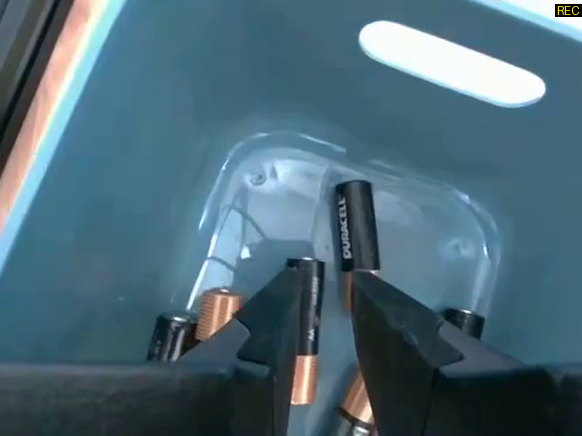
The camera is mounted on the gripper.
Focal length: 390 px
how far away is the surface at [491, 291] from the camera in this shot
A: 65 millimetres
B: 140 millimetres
B: 140 millimetres
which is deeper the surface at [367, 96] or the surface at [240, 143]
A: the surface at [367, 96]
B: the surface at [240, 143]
B: the surface at [240, 143]
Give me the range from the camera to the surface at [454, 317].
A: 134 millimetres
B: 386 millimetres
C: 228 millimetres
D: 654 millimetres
A: 134 millimetres
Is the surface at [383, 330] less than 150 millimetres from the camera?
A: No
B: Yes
B: Yes
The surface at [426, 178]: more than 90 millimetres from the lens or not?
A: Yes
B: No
A: Yes
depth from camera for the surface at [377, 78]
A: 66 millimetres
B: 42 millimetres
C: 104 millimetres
C: 104 millimetres
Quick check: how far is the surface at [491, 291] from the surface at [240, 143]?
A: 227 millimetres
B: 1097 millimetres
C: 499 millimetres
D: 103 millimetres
D: 103 millimetres
